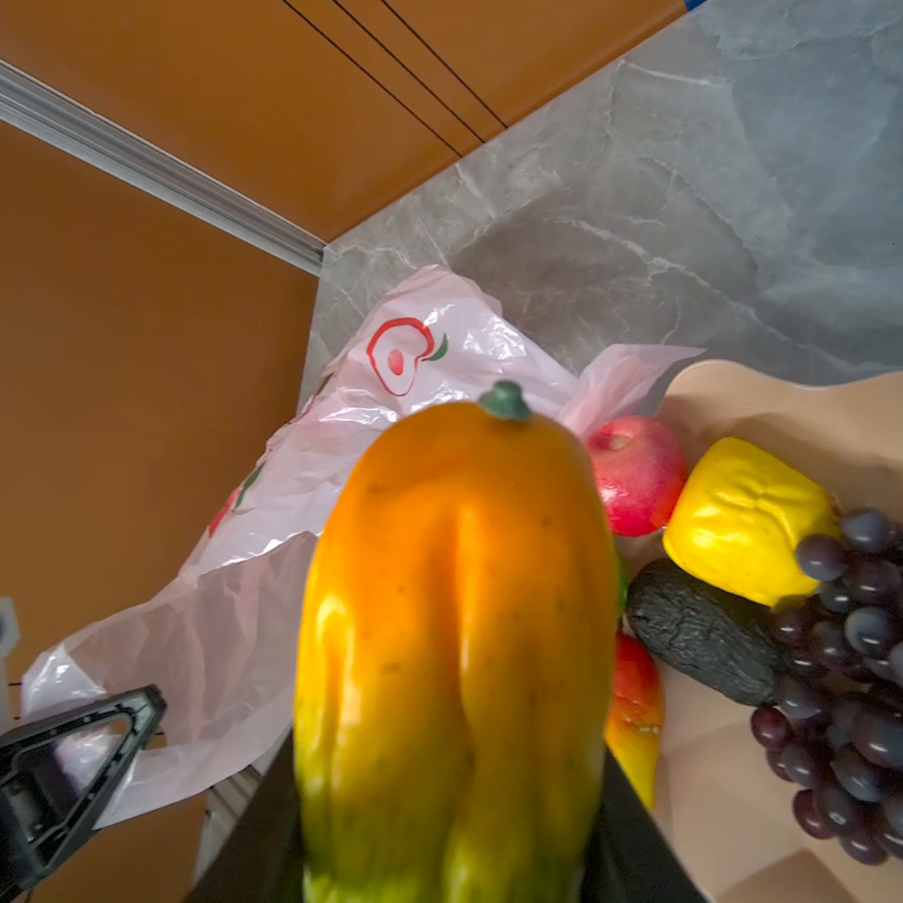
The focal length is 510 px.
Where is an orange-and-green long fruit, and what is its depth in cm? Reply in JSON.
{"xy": [457, 641], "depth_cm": 5.6}
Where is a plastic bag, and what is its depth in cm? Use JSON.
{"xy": [161, 644], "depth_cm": 30.6}
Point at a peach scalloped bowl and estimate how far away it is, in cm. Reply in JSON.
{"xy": [893, 440], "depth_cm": 22.5}
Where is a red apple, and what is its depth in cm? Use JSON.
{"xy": [637, 456], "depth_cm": 25.6}
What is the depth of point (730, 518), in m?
0.23
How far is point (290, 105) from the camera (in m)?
0.59
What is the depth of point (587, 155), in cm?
45.6
